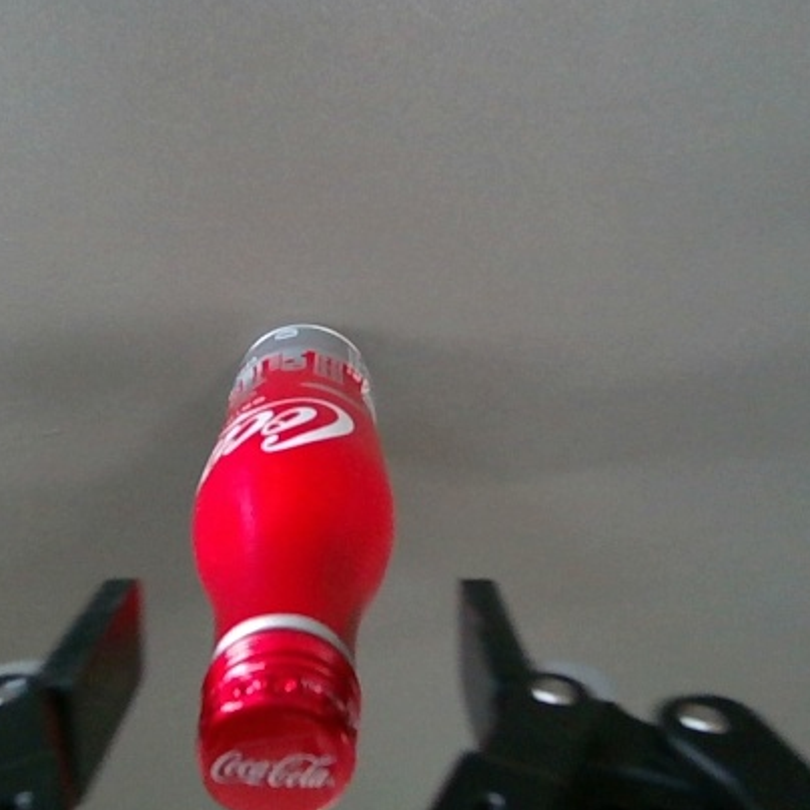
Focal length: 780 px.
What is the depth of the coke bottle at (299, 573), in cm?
16.1
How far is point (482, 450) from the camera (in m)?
0.304
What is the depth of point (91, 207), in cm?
27.5
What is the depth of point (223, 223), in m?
0.278
